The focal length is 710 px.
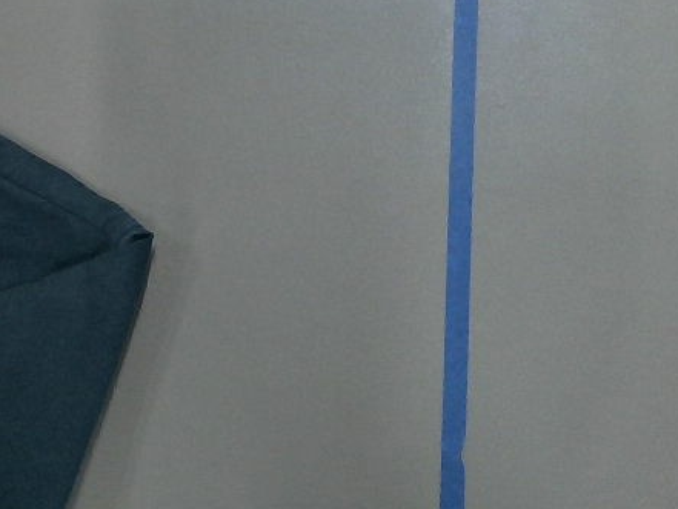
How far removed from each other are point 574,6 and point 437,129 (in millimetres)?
80

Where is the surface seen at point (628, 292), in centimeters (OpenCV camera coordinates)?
(11.9, 1.6, 30.4)

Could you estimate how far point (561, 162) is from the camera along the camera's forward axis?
0.31m

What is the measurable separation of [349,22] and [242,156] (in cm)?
7.8

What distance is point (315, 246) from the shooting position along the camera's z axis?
0.31 m

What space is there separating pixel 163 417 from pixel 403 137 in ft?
0.53

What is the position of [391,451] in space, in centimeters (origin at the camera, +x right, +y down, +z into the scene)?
(2.2, 8.3, 30.7)

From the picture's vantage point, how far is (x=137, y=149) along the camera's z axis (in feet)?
1.05

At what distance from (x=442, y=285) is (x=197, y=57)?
0.15m

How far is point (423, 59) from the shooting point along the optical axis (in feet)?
1.03

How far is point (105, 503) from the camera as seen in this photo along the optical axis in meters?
0.31

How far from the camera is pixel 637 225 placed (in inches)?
12.00

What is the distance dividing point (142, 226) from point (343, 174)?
9.3 centimetres

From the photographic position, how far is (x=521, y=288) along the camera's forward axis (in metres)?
0.31

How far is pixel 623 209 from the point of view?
30.5 cm

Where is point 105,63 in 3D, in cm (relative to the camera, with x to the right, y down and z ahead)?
(-11.0, -8.9, 32.3)

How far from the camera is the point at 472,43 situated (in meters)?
0.31

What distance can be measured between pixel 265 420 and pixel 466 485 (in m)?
0.09
